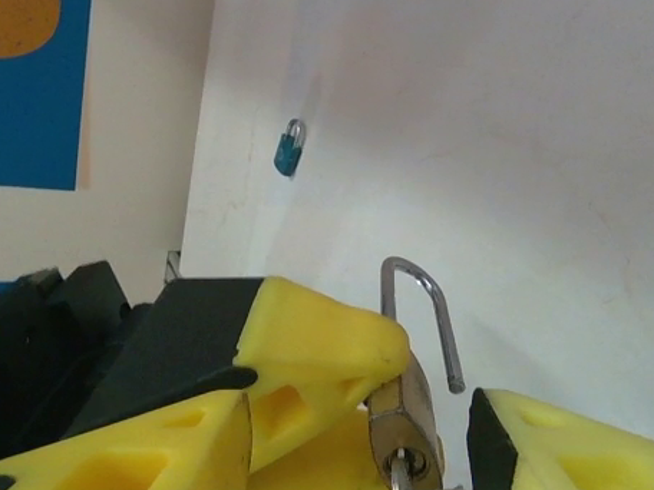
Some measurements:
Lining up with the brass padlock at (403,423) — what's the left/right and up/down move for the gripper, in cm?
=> 0.9 cm to the right, 1.8 cm down
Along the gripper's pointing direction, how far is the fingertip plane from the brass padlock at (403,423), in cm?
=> 1.5 cm
